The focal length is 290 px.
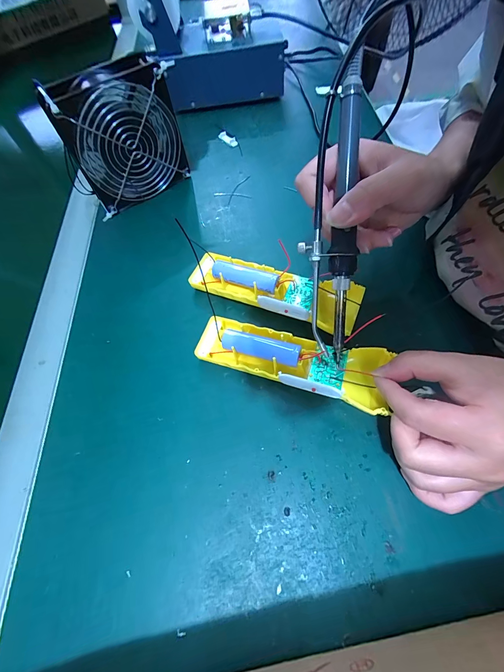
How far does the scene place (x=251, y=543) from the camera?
0.663 ft

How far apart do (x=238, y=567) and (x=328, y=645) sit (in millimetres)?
67

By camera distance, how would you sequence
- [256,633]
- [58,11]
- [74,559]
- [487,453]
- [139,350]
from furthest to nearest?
1. [58,11]
2. [139,350]
3. [74,559]
4. [256,633]
5. [487,453]

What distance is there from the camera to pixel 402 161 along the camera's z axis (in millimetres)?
188

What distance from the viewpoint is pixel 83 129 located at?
0.284 m

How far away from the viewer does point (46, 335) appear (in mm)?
290

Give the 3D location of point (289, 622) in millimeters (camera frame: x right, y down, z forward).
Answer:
(23, 179, 181)

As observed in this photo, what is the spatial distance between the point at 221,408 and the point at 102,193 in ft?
0.949

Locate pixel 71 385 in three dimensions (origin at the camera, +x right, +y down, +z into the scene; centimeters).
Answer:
(-16.5, 4.6, 26.5)

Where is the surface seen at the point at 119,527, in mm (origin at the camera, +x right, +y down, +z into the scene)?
(-97, 139, 210)

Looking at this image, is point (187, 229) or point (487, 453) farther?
point (187, 229)

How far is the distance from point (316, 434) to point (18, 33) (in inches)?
36.49

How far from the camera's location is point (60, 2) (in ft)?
1.936

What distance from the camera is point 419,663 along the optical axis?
5.49 inches

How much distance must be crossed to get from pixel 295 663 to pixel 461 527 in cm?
13.4

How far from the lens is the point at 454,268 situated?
252 millimetres

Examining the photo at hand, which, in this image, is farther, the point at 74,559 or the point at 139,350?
the point at 139,350

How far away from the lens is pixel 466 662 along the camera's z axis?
0.132 m

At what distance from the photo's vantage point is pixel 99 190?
0.336 m

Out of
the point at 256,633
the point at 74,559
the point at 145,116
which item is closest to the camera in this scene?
the point at 256,633

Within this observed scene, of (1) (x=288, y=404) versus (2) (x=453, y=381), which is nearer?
(2) (x=453, y=381)

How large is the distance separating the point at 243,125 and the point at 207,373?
0.385 meters

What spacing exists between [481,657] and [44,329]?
38.6 centimetres
